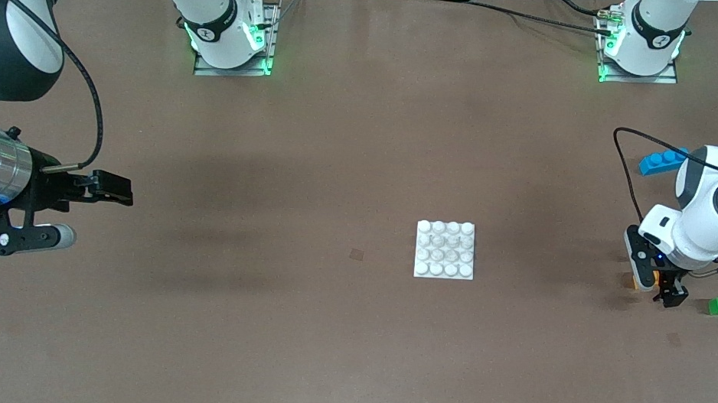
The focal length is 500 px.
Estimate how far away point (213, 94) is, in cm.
124.9
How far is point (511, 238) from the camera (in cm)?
112.3
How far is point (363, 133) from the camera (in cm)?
121.3
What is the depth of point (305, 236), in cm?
112.6
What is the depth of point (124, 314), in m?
1.068
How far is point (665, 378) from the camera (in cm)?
102.0
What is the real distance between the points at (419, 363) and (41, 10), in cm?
80.8
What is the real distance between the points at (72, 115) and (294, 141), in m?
0.559
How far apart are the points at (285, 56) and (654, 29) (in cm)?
89.0
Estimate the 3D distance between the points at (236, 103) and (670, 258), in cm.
104.4
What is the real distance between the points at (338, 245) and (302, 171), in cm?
20.8
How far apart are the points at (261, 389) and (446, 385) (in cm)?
37.8
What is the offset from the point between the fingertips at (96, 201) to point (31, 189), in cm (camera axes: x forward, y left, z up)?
-15.9, -3.2, 0.0
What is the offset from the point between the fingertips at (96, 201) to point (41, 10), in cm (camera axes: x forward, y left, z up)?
-25.2, -11.7, 16.1
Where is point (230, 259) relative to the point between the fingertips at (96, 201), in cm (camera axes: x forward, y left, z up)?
37.8, -4.4, -9.7
